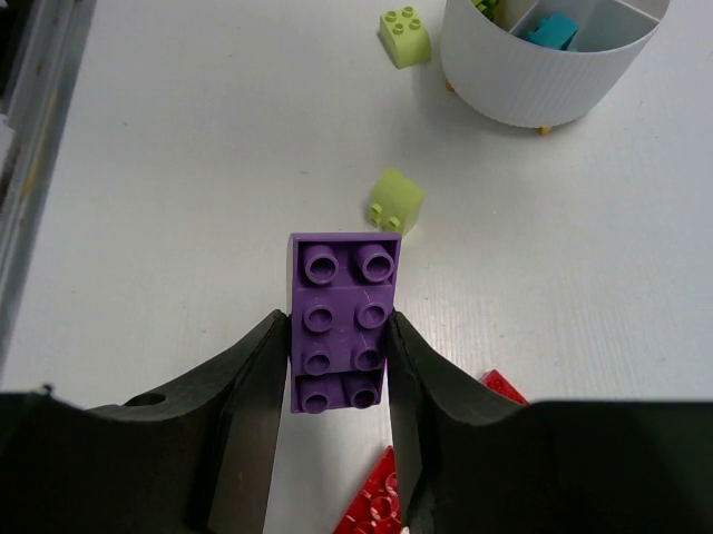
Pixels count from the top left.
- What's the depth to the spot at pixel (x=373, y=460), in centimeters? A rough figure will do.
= 28
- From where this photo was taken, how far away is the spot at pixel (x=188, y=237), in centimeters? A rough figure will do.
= 33
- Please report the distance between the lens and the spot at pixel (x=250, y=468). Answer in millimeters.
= 91
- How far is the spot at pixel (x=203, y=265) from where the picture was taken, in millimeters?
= 322
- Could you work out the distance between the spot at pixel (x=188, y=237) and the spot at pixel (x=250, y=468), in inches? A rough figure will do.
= 11
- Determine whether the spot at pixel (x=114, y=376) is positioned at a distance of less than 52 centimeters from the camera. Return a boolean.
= True
